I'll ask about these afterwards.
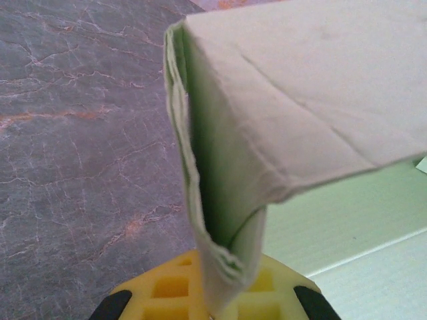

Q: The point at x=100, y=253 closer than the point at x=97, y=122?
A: Yes
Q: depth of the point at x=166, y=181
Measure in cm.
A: 24.2
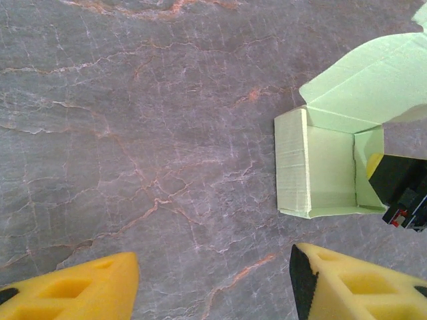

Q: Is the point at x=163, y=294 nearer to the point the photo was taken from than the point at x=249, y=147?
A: Yes
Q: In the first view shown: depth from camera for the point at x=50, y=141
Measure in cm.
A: 18.9
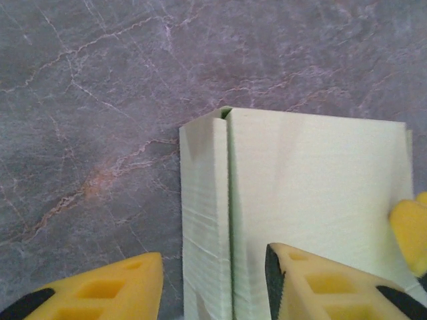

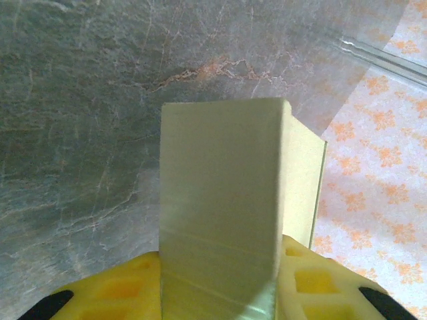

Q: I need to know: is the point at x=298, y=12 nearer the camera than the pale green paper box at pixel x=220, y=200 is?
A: No
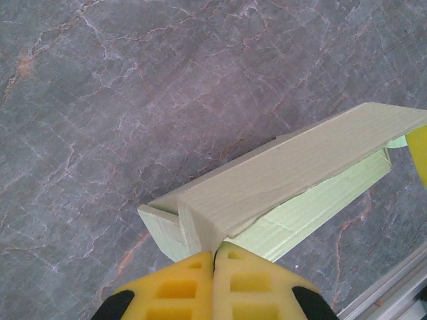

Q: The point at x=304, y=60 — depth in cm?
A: 27.6
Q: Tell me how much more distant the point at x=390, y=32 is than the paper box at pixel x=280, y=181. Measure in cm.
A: 20.7
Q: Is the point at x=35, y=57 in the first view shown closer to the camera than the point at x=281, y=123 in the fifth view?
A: Yes
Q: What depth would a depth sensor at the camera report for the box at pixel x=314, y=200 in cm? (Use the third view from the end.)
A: 12.3
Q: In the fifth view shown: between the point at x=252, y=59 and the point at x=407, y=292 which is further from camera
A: point at x=407, y=292
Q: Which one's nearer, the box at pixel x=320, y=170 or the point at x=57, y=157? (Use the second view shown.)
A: point at x=57, y=157
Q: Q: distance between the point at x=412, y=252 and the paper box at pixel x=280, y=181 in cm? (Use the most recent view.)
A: 32.1
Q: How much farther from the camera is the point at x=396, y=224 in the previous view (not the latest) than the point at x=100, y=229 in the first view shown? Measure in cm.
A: 43.5
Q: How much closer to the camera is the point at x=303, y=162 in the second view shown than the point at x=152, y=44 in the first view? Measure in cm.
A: 5.8
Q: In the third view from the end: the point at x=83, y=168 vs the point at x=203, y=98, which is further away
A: point at x=203, y=98
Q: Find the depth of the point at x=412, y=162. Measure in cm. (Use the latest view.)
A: 31.6
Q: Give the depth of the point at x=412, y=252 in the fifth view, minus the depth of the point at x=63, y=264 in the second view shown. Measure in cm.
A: 14.1
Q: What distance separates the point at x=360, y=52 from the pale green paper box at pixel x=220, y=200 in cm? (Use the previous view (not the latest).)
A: 44.1
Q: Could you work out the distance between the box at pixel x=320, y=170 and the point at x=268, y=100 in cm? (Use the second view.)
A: 10.7
